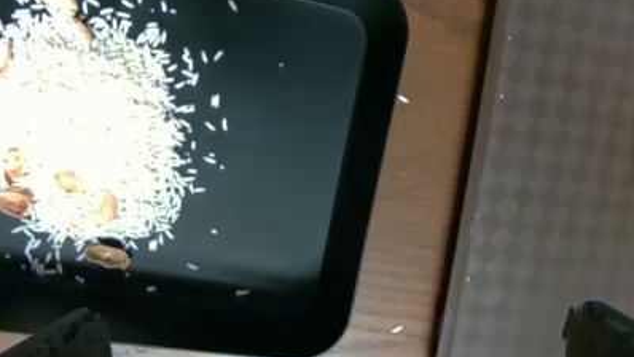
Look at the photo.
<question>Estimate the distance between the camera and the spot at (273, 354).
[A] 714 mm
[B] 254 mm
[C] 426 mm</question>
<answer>[B]</answer>
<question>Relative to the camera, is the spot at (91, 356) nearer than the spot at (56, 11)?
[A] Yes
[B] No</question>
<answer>[A]</answer>
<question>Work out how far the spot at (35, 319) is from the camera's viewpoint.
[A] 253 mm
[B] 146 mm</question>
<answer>[A]</answer>
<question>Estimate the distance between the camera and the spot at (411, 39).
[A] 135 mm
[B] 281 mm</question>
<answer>[B]</answer>
